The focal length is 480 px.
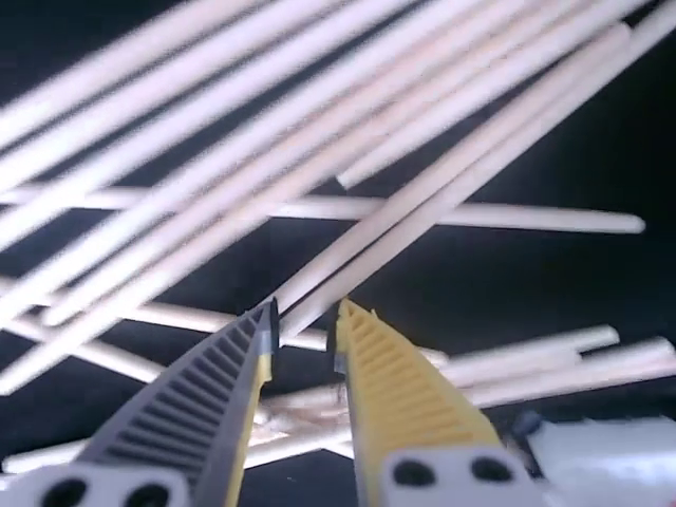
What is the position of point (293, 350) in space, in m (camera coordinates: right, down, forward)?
(-0.010, 0.033, 0.152)

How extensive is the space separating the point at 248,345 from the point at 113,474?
46mm

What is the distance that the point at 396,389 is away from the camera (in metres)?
0.098

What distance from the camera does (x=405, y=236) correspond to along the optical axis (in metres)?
0.135

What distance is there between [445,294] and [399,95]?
6.1 centimetres

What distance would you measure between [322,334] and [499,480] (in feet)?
0.263

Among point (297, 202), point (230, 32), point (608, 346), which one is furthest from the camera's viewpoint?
point (608, 346)

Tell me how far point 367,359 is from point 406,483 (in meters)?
0.036

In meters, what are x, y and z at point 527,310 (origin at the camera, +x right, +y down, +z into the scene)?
(0.063, 0.020, 0.150)

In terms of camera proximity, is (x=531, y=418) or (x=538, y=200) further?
(x=531, y=418)

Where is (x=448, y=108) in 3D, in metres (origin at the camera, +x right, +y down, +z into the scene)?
(0.030, -0.034, 0.118)

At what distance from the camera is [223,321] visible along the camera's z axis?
0.143 meters

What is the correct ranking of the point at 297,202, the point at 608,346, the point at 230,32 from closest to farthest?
the point at 230,32 < the point at 297,202 < the point at 608,346

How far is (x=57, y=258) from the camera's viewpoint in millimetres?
131

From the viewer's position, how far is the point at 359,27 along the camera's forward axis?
0.356 ft

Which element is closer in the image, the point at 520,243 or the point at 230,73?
the point at 230,73

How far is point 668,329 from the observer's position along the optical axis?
157 millimetres

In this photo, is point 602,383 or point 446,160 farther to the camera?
point 602,383

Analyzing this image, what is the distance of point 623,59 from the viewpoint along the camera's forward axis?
0.115 metres

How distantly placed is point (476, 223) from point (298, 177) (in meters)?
0.051

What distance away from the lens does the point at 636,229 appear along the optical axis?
138mm

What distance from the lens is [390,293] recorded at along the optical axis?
0.144 m
